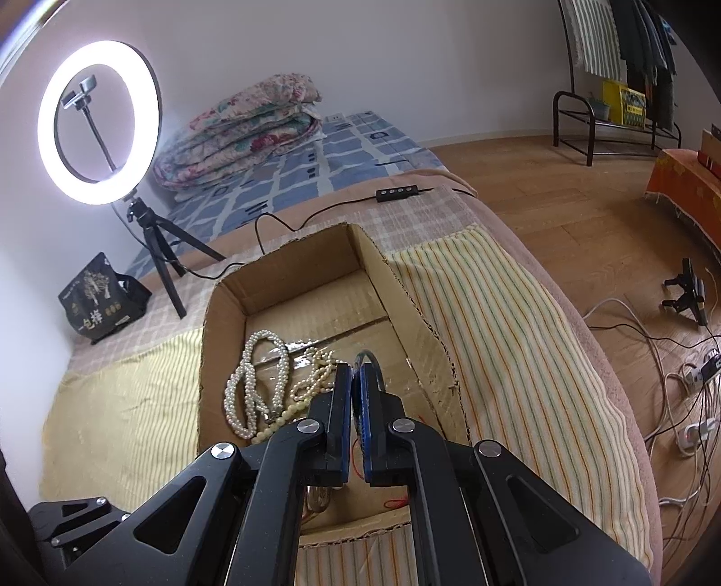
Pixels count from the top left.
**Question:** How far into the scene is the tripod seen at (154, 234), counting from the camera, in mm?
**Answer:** 341 mm

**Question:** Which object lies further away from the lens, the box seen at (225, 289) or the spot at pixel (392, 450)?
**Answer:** the box seen at (225, 289)

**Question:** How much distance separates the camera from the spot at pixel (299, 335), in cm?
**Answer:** 27 cm

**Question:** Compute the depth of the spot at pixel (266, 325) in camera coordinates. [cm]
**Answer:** 29 cm

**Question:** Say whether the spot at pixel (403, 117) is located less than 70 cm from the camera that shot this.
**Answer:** no

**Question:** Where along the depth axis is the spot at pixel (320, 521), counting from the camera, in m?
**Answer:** 0.15 m

